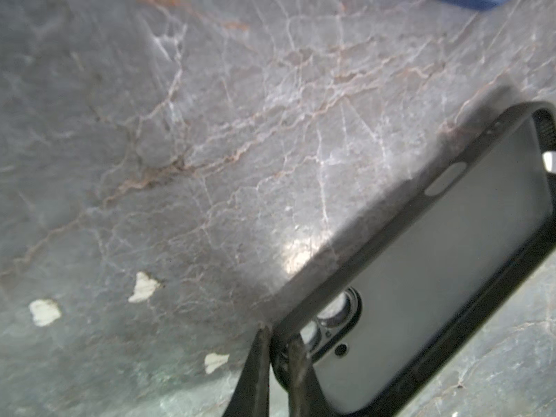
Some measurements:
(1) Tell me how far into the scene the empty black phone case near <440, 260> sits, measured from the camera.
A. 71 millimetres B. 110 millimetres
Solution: B
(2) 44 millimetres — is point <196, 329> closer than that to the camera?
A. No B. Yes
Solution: A
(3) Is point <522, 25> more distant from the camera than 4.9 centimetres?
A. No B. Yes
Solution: B
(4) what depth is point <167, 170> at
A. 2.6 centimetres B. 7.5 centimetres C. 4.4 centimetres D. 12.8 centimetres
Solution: B
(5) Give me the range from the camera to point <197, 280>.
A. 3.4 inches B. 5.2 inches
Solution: A
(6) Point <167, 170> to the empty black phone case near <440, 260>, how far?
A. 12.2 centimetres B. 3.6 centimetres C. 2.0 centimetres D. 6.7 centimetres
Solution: A
